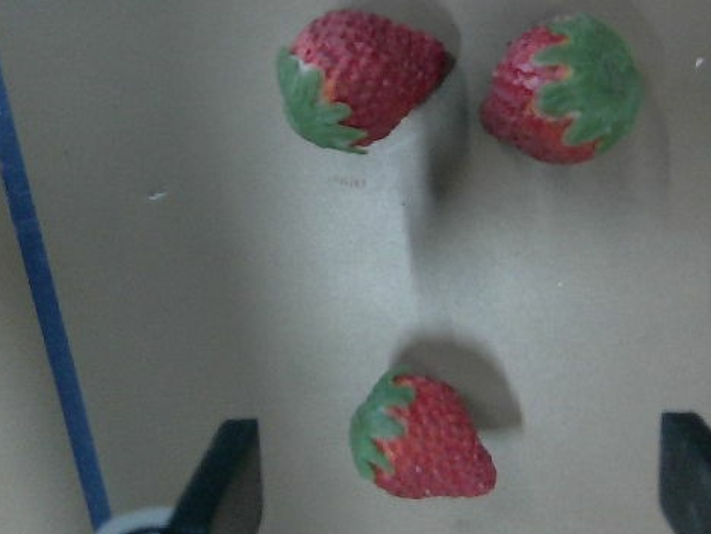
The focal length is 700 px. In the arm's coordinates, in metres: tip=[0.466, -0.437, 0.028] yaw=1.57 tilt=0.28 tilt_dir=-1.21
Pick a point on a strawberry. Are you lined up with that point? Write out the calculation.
Strawberry: pixel (416, 445)
Spot straight below the gripper: (481, 368)
Gap right in the picture ~ -0.012 m
Gap up in the picture ~ -0.008 m
Picture right, in the arm's axes = (cos(yaw), sin(yaw)) = (cos(1.57), sin(1.57)) = (0.001, 1.000)
Picture up, in the arm's axes = (-sin(yaw), cos(yaw)) = (-1.000, 0.001)
Move = gap right * picture right + gap up * picture up = -0.012 * (0.001, 1.000) + (-0.008) * (-1.000, 0.001) = (0.008, -0.012) m
Target = tip + move = (0.466, -0.437) + (0.008, -0.012) = (0.474, -0.449) m
Distance to move = sqrt(0.008**2 + (-0.012)**2) = 0.014 m
Lined up (within 0.02 m)? 0.014 < 0.02, so yes
